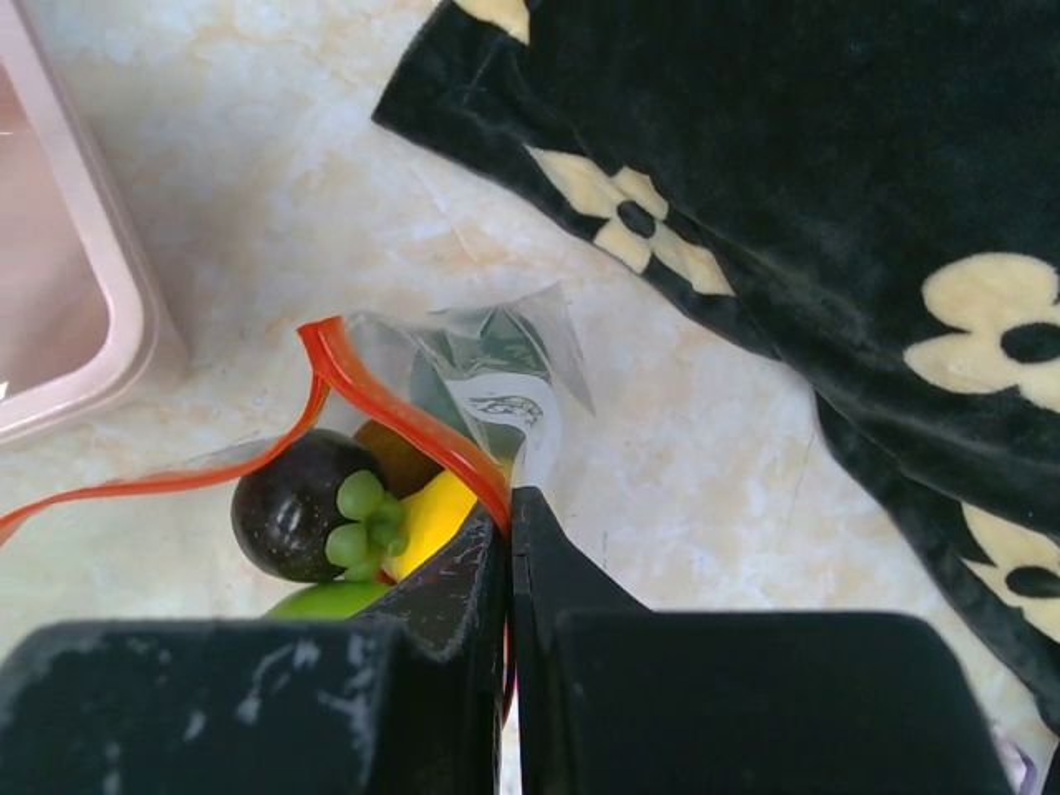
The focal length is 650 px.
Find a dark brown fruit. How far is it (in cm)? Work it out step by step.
Pixel: (285, 514)
Endpoints: (266, 572), (337, 434)
Span in the image = sqrt((337 - 266)^2 + (572 - 434)^2) = 155 px
Actual span: about 6.2 cm
Depth = focal length * actual span / span in the image = 650 * 6.2 / 155 = 26.0 cm
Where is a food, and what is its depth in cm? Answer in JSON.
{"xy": [328, 600], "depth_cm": 25.5}
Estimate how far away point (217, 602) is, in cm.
36.2
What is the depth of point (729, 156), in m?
0.321
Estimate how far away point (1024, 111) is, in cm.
24.5
